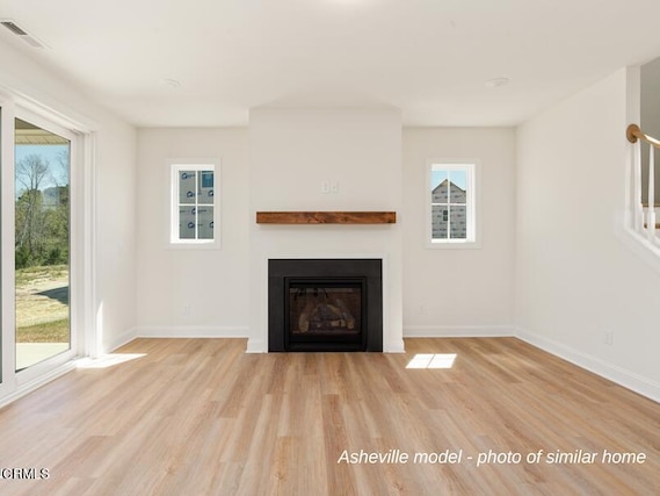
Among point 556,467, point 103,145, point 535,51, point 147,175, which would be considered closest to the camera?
point 556,467

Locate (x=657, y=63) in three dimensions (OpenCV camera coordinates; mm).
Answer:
(3420, -1930, 4338)

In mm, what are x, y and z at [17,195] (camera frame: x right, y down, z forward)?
(-2390, -399, 3005)

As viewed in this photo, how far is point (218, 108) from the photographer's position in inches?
158

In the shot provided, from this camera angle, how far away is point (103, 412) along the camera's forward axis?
8.41 ft

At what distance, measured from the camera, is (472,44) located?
110 inches

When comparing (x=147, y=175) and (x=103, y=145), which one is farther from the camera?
(x=147, y=175)

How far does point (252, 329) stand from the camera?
407 centimetres

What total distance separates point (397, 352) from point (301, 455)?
2180 millimetres

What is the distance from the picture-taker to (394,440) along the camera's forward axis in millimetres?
2242

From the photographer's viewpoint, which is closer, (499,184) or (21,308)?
(21,308)

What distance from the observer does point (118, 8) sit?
7.54ft

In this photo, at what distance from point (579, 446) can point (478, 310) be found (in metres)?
2.72

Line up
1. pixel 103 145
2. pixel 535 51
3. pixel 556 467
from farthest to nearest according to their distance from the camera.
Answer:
1. pixel 103 145
2. pixel 535 51
3. pixel 556 467

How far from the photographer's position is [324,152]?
4.14m

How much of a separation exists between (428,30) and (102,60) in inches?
92.9

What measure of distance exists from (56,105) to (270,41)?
6.23 ft

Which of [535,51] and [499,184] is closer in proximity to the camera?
[535,51]

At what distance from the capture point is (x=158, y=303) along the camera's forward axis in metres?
4.75

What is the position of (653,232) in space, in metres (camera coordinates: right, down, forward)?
(2.40, -0.11, 3.08)

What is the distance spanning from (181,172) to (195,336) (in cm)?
197

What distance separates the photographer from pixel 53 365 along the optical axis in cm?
340

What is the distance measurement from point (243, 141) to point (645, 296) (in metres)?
4.10
